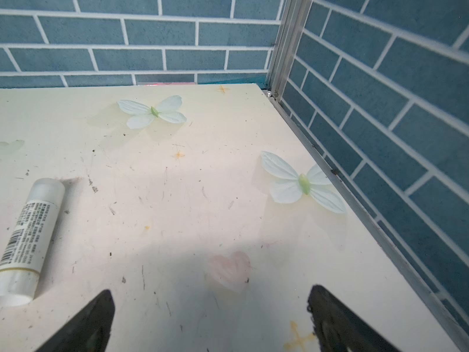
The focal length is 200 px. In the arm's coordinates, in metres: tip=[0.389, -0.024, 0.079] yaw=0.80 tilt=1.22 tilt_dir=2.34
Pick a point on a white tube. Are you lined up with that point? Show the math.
White tube: at (13, 282)
Spot straight below the gripper: (201, 327)
Gap right in the image ≈ -0.130 m
Gap up in the image ≈ 0.020 m
Image right, in the arm's axes = (cos(yaw), sin(yaw)) = (cos(0.80), sin(0.80)) = (0.697, 0.717)
Image up, in the arm's axes = (-sin(yaw), cos(yaw)) = (-0.717, 0.697)
Move = gap right × image right + gap up × image up = -0.130 × (0.697, 0.717) + 0.020 × (-0.717, 0.697) = (-0.105, -0.079) m
New position = tip + move = (0.389, -0.024) + (-0.105, -0.079) = (0.284, -0.103) m
Length of the move = √((-0.105)² + (-0.079)²) = 0.131 m
Lined up (within 0.02 m)? 0.131 ≥ 0.02, so no
